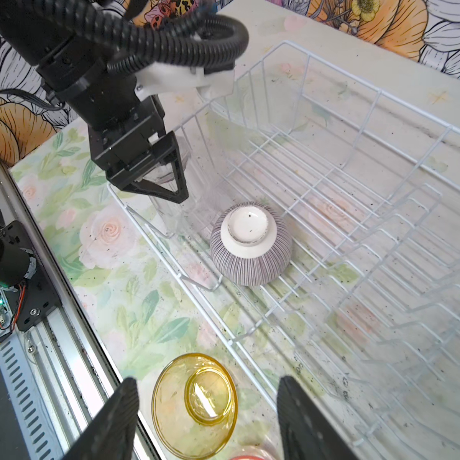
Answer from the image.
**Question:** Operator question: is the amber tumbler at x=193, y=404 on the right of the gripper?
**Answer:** No

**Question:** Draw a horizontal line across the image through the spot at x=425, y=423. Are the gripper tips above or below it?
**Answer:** Above

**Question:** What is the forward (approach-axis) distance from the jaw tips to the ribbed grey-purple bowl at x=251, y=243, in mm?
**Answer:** 208 millimetres

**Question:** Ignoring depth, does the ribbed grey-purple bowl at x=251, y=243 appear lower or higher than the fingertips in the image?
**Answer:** Higher

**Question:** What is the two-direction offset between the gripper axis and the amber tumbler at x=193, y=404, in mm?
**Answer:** Left: 14 millimetres / down: 225 millimetres

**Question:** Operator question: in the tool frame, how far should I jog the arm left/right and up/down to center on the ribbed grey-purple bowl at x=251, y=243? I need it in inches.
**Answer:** Right: 2.2 inches / down: 1.9 inches

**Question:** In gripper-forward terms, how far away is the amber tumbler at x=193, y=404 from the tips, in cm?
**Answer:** 14.2 centimetres

